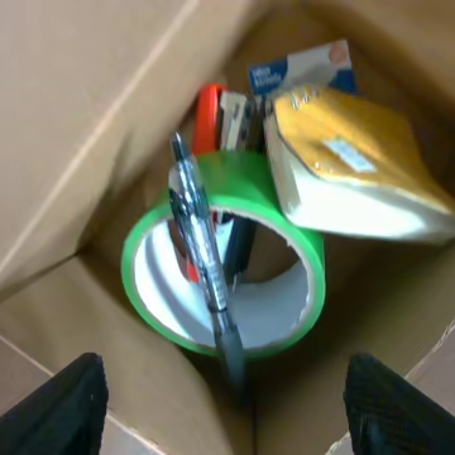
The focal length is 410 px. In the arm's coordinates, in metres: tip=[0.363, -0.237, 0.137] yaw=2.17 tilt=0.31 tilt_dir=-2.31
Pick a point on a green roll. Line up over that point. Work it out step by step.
Green roll: at (276, 307)
Going straight down, the gripper lands at: (247, 255)
Offset right in the picture: about 0.015 m
Offset up in the picture: about -0.022 m
Picture right, in the arm's axes = (cos(yaw), sin(yaw)) = (cos(2.17), sin(2.17)) = (-0.564, 0.826)
Picture up, in the arm's axes = (-sin(yaw), cos(yaw)) = (-0.826, -0.564)
Move = offset right * picture right + offset up * picture up = 0.015 * (-0.564, 0.826) + (-0.022) * (-0.826, -0.564) = (0.010, 0.025) m
New position = tip + move = (0.363, -0.237) + (0.010, 0.025) = (0.373, -0.212) m
Length of the move = sqrt(0.010^2 + 0.025^2) = 0.027 m
Already lined up (within 0.02 m)? 0.027 >= 0.02, so no
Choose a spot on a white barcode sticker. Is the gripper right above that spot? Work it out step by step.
White barcode sticker: at (338, 145)
Going straight down, the gripper lands at: (247, 255)
Offset right in the picture: about 0.036 m
Offset up in the picture: about 0.055 m
Picture right, in the arm's axes = (cos(yaw), sin(yaw)) = (cos(2.17), sin(2.17)) = (-0.564, 0.826)
Picture up, in the arm's axes = (-sin(yaw), cos(yaw)) = (-0.826, -0.564)
Move = offset right * picture right + offset up * picture up = 0.036 * (-0.564, 0.826) + 0.055 * (-0.826, -0.564) = (-0.066, -0.001) m
New position = tip + move = (0.363, -0.237) + (-0.066, -0.001) = (0.297, -0.238) m
Length of the move = sqrt((-0.066)^2 + (-0.001)^2) = 0.066 m
Lined up (within 0.02 m)? 0.066 >= 0.02, so no
